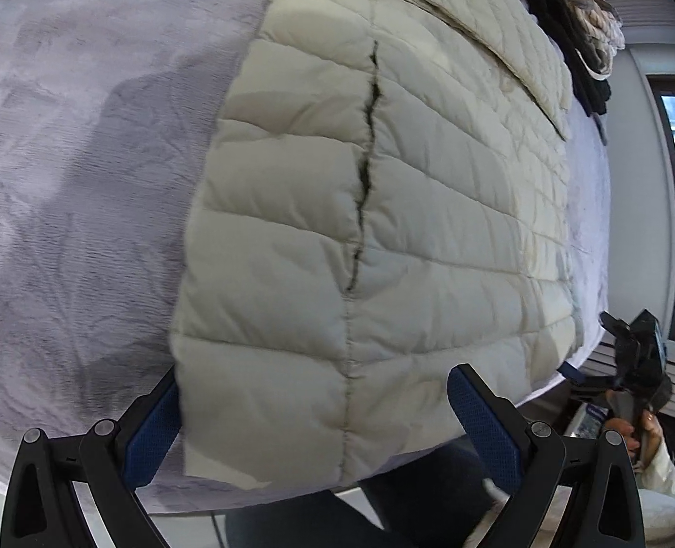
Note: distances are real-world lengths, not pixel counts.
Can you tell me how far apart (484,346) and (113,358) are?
0.662ft

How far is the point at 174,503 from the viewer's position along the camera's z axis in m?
0.11

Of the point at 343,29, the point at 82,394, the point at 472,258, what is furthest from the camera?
the point at 472,258

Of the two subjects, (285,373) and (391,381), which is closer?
(285,373)

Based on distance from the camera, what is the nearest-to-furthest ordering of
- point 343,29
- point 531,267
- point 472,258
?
point 343,29, point 472,258, point 531,267

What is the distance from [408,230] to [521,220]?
141mm

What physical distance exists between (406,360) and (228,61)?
0.17m

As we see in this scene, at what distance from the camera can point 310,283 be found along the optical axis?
0.11m

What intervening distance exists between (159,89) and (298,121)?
6.9cm

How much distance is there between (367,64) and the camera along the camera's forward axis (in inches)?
4.73

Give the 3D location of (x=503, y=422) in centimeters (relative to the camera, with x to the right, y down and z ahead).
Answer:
(5.0, 4.3, 7.1)

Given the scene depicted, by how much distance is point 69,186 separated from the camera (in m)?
0.08

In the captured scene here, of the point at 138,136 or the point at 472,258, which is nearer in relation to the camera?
the point at 138,136

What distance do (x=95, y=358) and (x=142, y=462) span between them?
0.193ft

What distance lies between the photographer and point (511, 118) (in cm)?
20.9

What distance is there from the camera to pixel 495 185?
181 mm

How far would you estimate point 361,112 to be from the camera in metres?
0.12

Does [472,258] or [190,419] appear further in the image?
[472,258]

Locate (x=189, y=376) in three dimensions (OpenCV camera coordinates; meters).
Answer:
(-0.049, 0.034, 0.087)

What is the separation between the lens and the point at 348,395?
0.377 ft

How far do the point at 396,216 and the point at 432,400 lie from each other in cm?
9.3

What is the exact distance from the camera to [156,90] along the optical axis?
0.320 ft

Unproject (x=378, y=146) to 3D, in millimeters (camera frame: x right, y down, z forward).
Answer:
(18, -55, 120)
